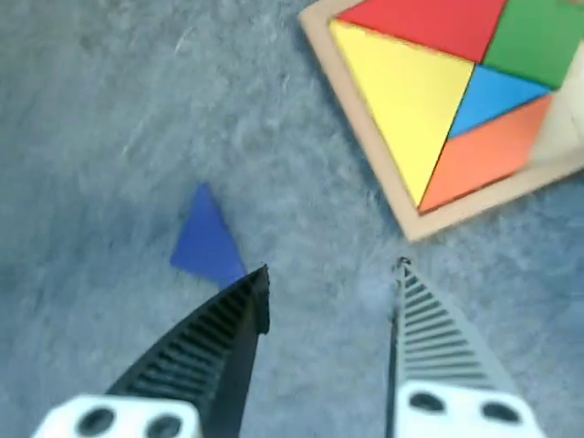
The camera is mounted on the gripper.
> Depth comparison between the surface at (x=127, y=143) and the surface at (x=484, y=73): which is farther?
the surface at (x=127, y=143)
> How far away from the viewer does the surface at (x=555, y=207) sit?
0.20 m
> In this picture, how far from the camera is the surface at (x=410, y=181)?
0.19 m
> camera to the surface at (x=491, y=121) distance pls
0.19 m
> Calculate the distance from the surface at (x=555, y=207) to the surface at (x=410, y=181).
0.07 m
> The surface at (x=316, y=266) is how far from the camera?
0.21 m
